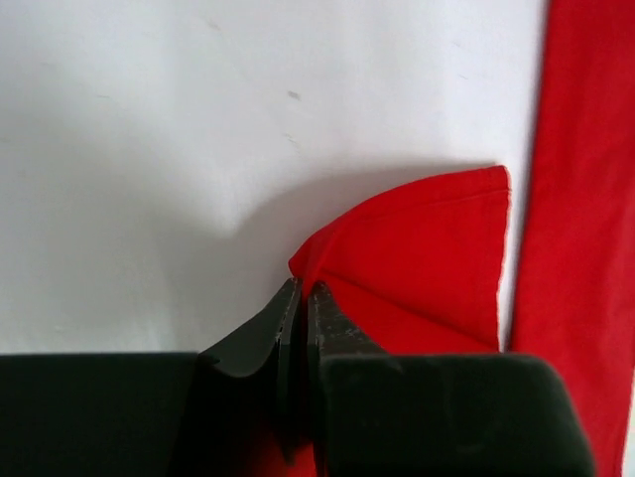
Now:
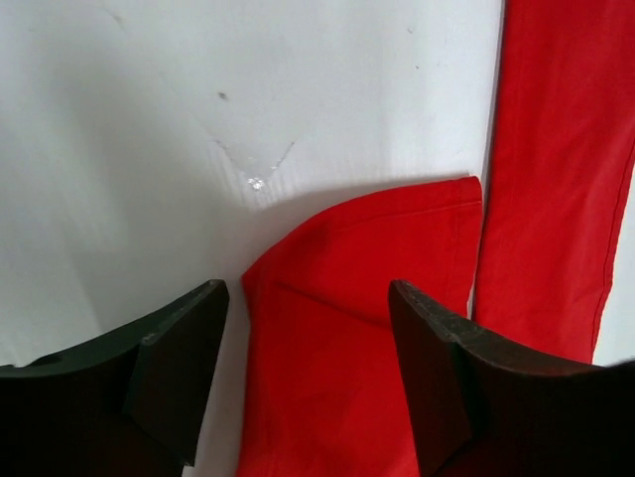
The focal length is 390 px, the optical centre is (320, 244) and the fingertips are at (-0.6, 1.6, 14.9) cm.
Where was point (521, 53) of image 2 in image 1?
[560, 67]
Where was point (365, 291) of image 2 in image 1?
[405, 280]
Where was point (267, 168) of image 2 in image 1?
[324, 154]
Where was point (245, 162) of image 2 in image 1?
[306, 149]
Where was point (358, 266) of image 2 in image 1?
[398, 254]
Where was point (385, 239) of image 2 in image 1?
[423, 228]
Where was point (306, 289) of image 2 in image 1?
[350, 275]
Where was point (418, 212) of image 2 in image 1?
[454, 201]
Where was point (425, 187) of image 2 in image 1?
[461, 176]
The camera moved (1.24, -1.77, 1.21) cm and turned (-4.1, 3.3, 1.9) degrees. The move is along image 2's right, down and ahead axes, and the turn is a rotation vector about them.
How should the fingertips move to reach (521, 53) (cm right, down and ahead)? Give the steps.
In image 1: (560, 67)
Lens distortion: small
Without the rotation = (560, 67) rotated by (4.1, -3.3, -1.9) degrees = (532, 31)
Disparity in y = 31 - 53 = -22 px
Pixels from centre = 31 - 244 = -213 px
Depth = (focal length * move down - pixels from centre * move ahead) / disparity = (390 * (-1.77) - (-213) * 1.21) / (-22) = (-690.3 - (-257.73)) / (-22) = -432.57 / (-22) = 19.7 cm
Right of the camera ≈ 10.4 cm
Down from the camera ≈ -9.7 cm
From the fingertips = (right, down, depth) - fingertips = (10.4, -9.7, 19.7) - (-0.6, 1.6, 14.9) = (11.0, -11.3, 4.8) cm
Would the fingertips close on that exact spot? no
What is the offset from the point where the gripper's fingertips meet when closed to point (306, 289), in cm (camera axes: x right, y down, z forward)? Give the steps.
In image 1: (350, 275)
Lens distortion: small
Without the rotation = (350, 275) rotated by (4.1, -3.3, -1.9) degrees = (328, 246)
Disparity in y = 246 - 289 = -43 px
Pixels from centre = 246 - 244 = 2 px
Depth = (focal length * move down - pixels from centre * move ahead) / disparity = (390 * (-1.77) - 2 * 1.21) / (-43) = (-690.3 - 2.42) / (-43) = -692.72 / (-43) = 16.1 cm
Right of the camera = (x - centre x) * depth / focal length = (306 - 320) * 16.1 / 390 = -0.6 cm
Down from the camera = (y - centre y) * depth / focal length = (289 - 244) * 16.1 / 390 = 1.9 cm
From the fingertips = (right, down, depth) - fingertips = (-0.6, 1.9, 16.1) - (-0.6, 1.6, 14.9) = (0.0, 0.3, 1.2) cm
Would the fingertips close on that exact spot? maybe
